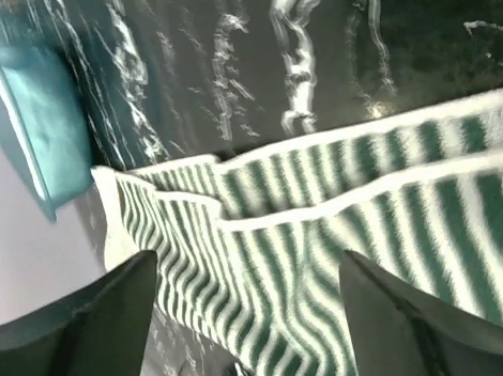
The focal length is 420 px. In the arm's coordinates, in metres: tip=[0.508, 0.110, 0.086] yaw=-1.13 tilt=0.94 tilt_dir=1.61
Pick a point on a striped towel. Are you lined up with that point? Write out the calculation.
Striped towel: pixel (463, 202)
Where the gripper would land if lowered straight down: (376, 194)
Gap right in the picture ≈ 0.037 m
Gap up in the picture ≈ 0.013 m
Picture right, in the arm's axes = (cos(yaw), sin(yaw)) = (cos(-1.13), sin(-1.13)) = (0.427, -0.904)
Picture up, in the arm's axes = (-sin(yaw), cos(yaw)) = (0.904, 0.427)
Move = gap right * picture right + gap up * picture up = 0.037 * (0.427, -0.904) + 0.013 * (0.904, 0.427) = (0.028, -0.028) m
Target = tip + move = (0.508, 0.110) + (0.028, -0.028) = (0.536, 0.082) m
Length of the move = sqrt(0.028^2 + (-0.028)^2) = 0.040 m
Lined up (within 0.02 m)? 0.040 >= 0.02, so no
